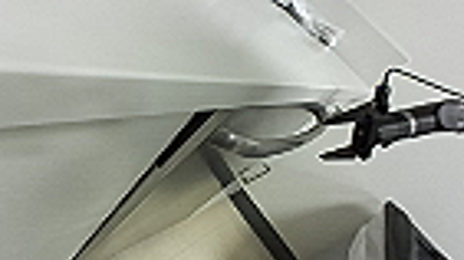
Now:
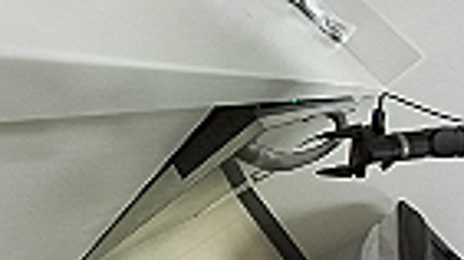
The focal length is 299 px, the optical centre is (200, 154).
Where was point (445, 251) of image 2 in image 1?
[432, 251]
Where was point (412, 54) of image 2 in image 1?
[400, 58]
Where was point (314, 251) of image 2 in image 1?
[303, 252]
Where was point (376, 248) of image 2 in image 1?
[363, 248]
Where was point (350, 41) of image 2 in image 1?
[339, 44]
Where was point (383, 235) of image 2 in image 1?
[370, 235]
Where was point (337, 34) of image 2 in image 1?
[325, 37]
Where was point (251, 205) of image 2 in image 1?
[245, 208]
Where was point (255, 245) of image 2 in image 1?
[247, 247]
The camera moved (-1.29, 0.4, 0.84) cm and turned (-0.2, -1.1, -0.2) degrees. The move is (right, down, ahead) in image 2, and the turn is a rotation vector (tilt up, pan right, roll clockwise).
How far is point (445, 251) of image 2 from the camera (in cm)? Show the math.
Match in image 1: (432, 251)
Lens distortion: small
Corrected for the turn = (432, 251) rotated by (0.2, 1.1, 0.2) degrees = (441, 252)
Parallax in x = 441 - 445 = -4 px, too small to triangulate
Estimated depth ≈ 105.0 cm
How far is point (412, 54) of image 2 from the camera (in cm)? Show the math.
Match in image 1: (400, 58)
Lens distortion: small
Corrected for the turn = (400, 58) rotated by (0.2, 1.1, 0.2) degrees = (409, 56)
Parallax in x = 409 - 412 = -3 px, too small to triangulate
Estimated depth ≈ 109.3 cm
